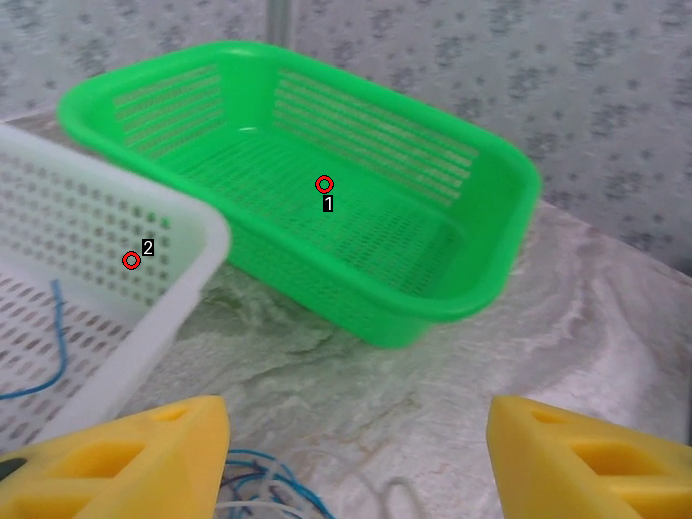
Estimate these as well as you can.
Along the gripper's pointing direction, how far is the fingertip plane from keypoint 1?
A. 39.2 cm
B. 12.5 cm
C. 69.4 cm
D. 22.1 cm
A
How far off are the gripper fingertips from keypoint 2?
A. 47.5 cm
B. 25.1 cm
B
